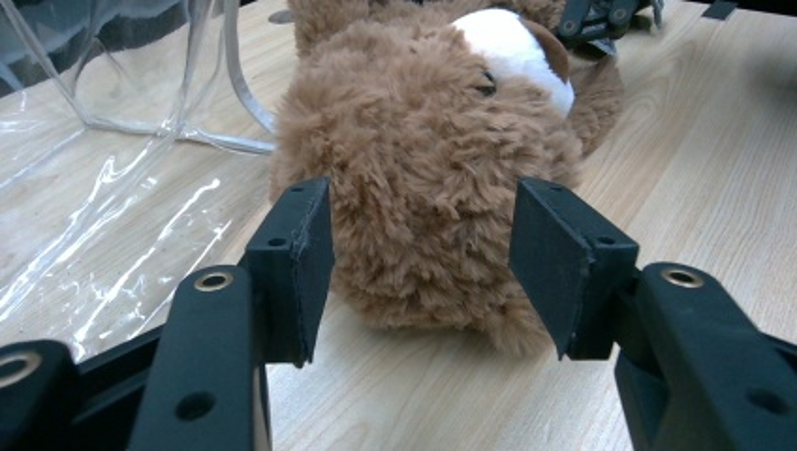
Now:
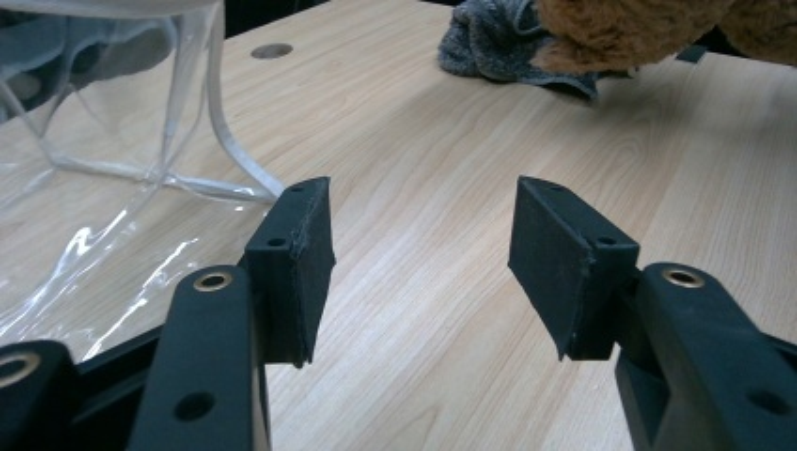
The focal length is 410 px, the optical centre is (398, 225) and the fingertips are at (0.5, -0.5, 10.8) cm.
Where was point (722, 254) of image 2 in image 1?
[732, 205]
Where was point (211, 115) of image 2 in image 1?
[231, 77]
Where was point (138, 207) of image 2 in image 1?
[161, 162]
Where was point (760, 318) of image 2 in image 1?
[765, 265]
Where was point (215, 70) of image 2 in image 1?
[232, 34]
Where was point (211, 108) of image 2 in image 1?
[230, 70]
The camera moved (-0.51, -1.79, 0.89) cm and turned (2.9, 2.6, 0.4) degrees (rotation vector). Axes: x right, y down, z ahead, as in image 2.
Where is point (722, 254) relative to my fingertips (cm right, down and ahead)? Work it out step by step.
Same point in image 1: (732, 205)
Lens distortion: small
Corrected for the turn = (732, 205) rotated by (-2.9, -2.6, -0.4) degrees = (702, 224)
Shift in y = 224 - 254 = -30 px
Pixels from centre = 224 - 225 = -1 px
Depth = (focal length * move down - pixels from centre * move ahead) / shift = (410 * (-1.79) - (-1) * 0.89) / (-30) = (-733.9 - (-0.89)) / (-30) = -733.01 / (-30) = 24.4 cm
Right of the camera: about 19.6 cm
Down from the camera: about 1.7 cm
Offset = (right, down, depth) - fingertips = (19.6, 1.7, 24.4) - (0.5, -0.5, 10.8) = (19.1, 2.2, 13.6) cm
Would closing now pinch that exact spot? no
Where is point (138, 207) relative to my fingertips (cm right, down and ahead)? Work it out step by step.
Same point in image 1: (161, 162)
Lens distortion: small
Corrected for the turn = (161, 162) rotated by (-2.9, -2.6, -0.4) degrees = (137, 183)
Shift in y = 183 - 207 = -24 px
Pixels from centre = 183 - 225 = -42 px
Depth = (focal length * move down - pixels from centre * move ahead) / shift = (410 * (-1.79) - (-42) * 0.89) / (-24) = (-733.9 - (-37.38)) / (-24) = -696.52 / (-24) = 29.0 cm
Right of the camera: about -18.6 cm
Down from the camera: about -1.3 cm
Offset = (right, down, depth) - fingertips = (-18.6, -1.3, 29.0) - (0.5, -0.5, 10.8) = (-19.1, -0.8, 18.2) cm
Would closing now pinch that exact spot? no
